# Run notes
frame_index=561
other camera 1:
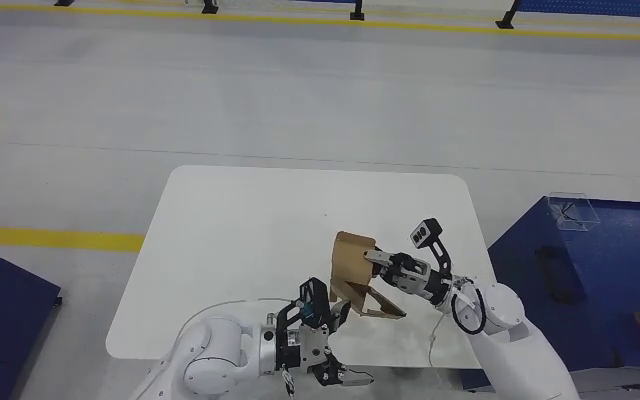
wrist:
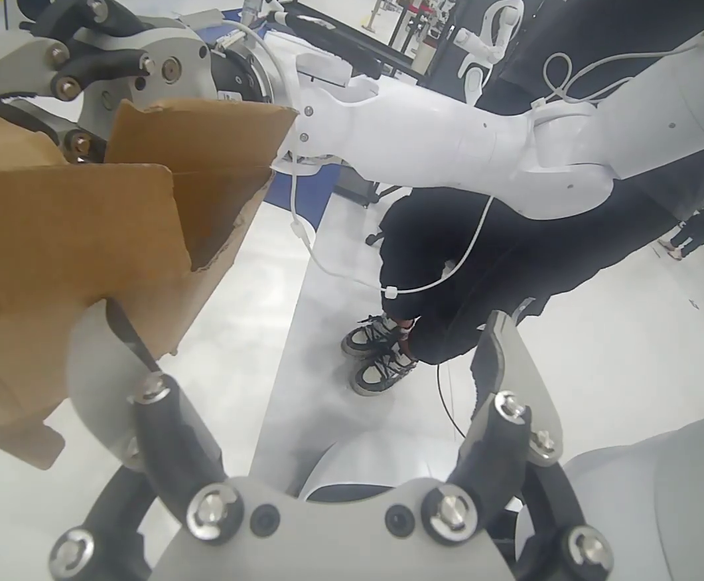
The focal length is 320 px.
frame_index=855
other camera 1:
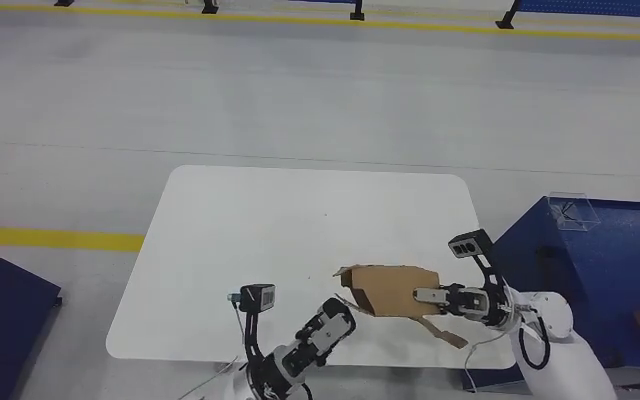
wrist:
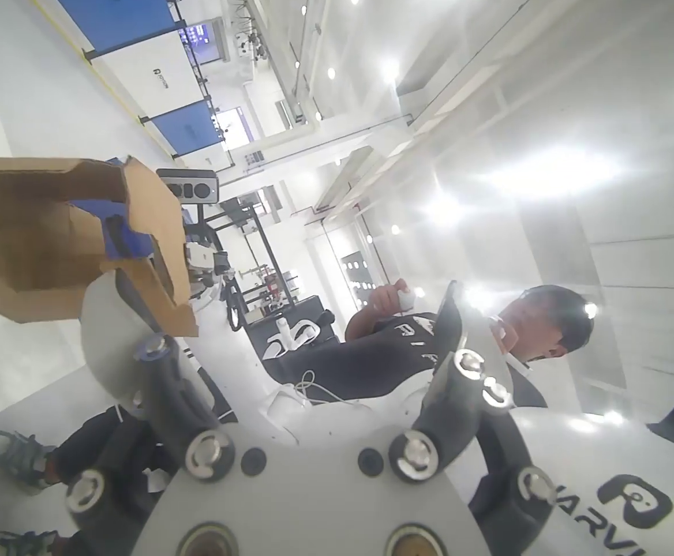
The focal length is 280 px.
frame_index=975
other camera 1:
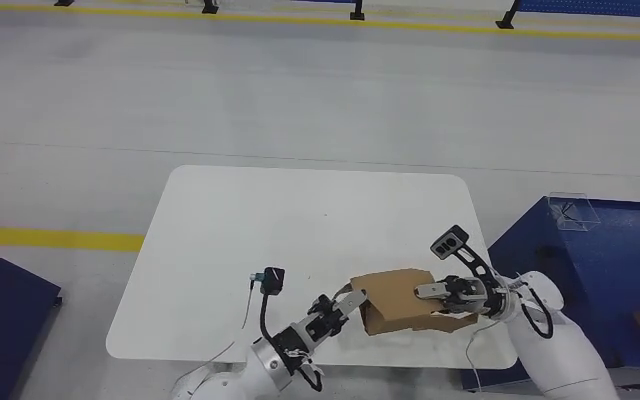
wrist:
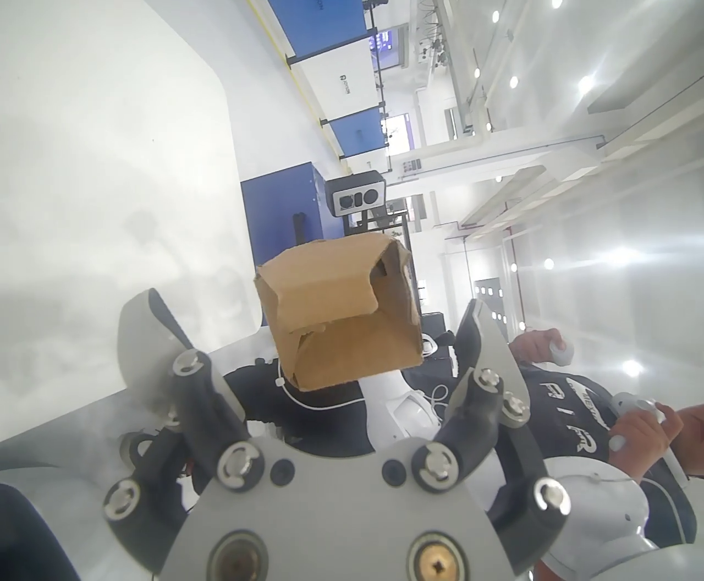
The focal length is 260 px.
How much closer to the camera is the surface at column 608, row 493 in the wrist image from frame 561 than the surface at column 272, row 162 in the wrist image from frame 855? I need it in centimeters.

568.2 centimetres

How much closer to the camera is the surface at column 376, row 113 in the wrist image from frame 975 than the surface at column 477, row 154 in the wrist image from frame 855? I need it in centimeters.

95.5 centimetres

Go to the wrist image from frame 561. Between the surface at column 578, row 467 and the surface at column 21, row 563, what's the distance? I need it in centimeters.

47.4 centimetres

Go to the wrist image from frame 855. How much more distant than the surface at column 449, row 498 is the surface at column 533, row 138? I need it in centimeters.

462.3 centimetres

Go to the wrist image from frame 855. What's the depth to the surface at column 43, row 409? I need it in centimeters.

96.2 centimetres

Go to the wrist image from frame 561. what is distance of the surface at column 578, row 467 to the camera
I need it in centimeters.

30.2 centimetres

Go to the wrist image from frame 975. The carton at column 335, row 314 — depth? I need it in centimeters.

8.9 centimetres

